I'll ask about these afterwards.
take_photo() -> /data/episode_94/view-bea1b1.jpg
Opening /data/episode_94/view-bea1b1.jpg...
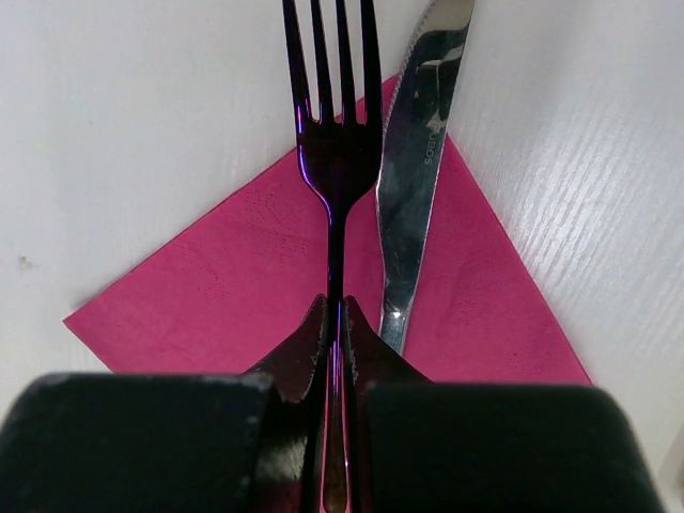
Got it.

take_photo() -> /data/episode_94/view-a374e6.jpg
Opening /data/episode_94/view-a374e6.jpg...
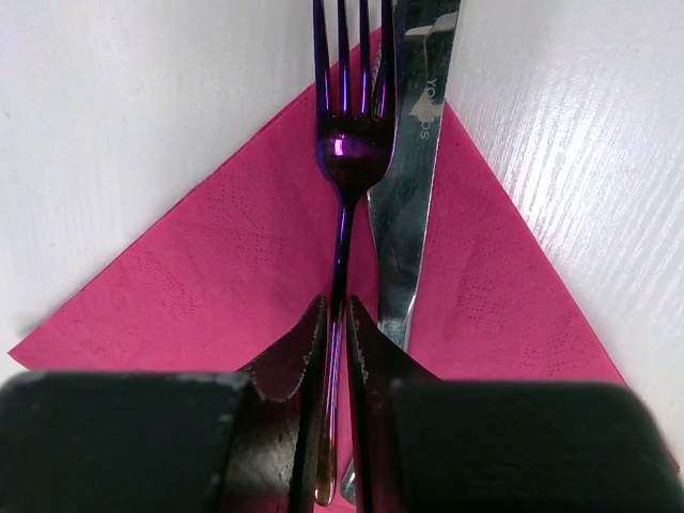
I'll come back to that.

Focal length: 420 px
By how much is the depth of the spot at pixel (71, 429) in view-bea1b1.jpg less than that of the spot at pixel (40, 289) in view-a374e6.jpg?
13.7 centimetres

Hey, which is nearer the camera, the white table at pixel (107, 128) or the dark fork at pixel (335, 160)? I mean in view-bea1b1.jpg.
the dark fork

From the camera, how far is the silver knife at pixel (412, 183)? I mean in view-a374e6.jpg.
12.5 centimetres

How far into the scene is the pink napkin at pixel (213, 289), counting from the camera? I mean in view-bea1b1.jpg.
18.7 centimetres

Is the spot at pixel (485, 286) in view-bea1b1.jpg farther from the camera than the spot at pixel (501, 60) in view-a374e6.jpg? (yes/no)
yes

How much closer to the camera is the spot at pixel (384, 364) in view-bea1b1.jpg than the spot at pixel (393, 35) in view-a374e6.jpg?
2.4 centimetres

